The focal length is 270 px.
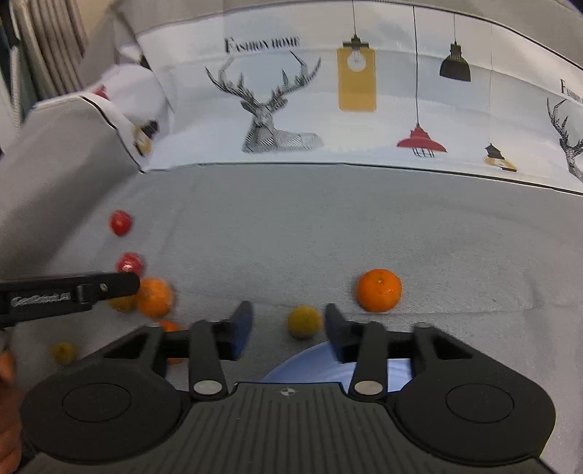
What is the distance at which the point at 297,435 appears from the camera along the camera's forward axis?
4.3 centimetres

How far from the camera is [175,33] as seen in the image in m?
0.346

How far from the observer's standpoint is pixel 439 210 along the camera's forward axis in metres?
0.279

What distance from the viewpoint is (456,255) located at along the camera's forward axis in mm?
239

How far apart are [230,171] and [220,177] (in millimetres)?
18

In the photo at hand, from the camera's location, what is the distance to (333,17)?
0.315 meters

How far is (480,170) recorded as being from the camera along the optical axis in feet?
1.034

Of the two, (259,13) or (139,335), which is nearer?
(139,335)

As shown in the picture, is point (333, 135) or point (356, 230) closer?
point (356, 230)

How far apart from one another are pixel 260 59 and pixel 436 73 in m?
0.290

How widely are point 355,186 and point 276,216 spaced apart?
0.104 m

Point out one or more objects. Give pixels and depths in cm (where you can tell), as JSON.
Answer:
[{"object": "sofa armrest", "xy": [65, 153], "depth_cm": 25.9}, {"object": "yellow fruit", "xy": [63, 353]}, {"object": "printed cushion", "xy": [327, 91], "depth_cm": 38.9}, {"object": "orange", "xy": [378, 290], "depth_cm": 20.8}, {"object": "blue plate", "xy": [313, 366], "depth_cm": 17.9}]

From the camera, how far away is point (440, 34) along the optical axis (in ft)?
0.921

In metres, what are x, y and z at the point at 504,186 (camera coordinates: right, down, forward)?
(0.303, -0.083, 0.290)

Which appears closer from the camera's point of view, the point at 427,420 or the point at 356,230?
the point at 427,420

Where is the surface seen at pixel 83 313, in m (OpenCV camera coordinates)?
(-0.237, 0.079, 0.242)

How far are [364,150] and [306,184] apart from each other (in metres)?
0.113

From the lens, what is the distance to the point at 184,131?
447 millimetres
